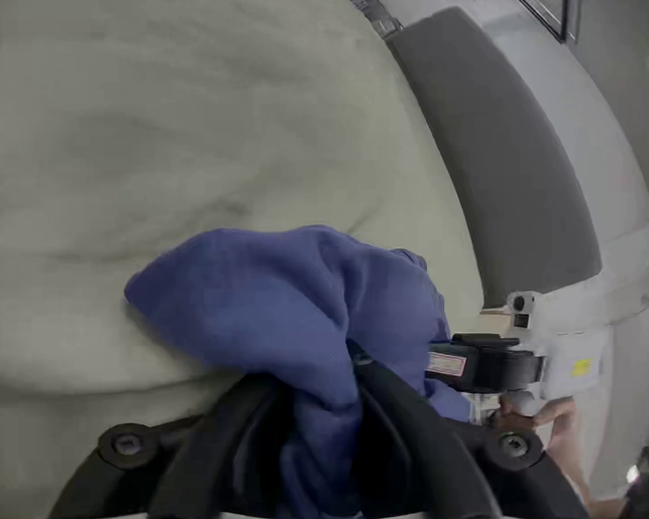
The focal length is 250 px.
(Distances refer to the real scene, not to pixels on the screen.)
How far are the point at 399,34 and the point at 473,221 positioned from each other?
3.629 feet

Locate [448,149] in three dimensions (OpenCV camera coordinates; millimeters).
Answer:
(511, -440, 894)

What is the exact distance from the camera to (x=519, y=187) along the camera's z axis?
2.370ft

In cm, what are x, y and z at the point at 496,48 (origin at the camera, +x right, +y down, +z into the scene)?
(78.5, -90.7, 68.1)

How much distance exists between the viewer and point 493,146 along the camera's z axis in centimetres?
76.8

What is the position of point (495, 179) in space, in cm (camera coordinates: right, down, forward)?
(64.2, -28.4, 77.9)

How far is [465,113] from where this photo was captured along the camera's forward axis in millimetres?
826

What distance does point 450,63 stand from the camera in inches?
32.95

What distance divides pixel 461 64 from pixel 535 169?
586 mm

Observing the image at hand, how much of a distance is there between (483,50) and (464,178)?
65.0cm

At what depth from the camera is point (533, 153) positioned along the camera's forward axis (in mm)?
669

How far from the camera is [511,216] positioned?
29.57 inches

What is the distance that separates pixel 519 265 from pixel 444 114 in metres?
0.682

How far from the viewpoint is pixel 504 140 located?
29.02 inches

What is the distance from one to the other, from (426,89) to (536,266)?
2.908 ft

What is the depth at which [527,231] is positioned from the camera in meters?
0.716

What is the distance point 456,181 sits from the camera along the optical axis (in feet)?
2.895
